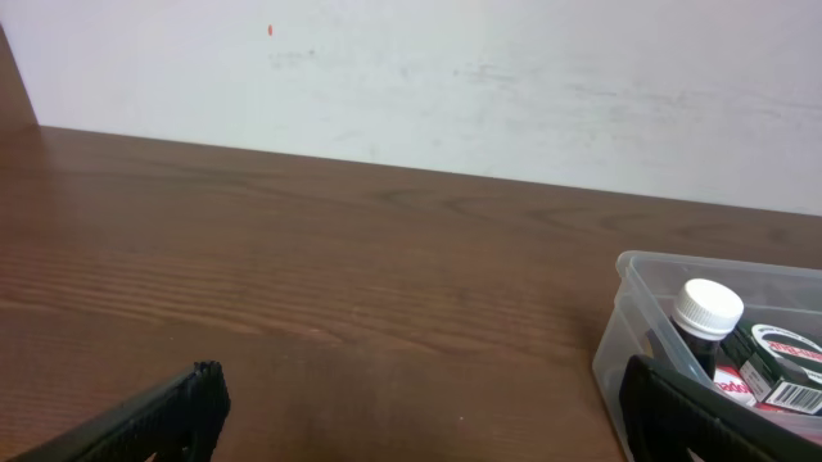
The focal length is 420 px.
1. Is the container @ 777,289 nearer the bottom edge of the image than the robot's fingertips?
no
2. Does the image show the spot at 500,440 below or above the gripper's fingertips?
below
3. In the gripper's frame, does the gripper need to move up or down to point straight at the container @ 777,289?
down
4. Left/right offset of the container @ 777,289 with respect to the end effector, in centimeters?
right by 26.1cm
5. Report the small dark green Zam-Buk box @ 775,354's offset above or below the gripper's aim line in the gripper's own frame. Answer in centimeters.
down by 11.7cm
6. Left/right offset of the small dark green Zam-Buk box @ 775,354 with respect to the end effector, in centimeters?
right by 23.5cm
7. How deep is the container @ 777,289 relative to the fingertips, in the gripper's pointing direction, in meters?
0.177m
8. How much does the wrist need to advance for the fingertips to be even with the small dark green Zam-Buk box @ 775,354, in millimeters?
135mm
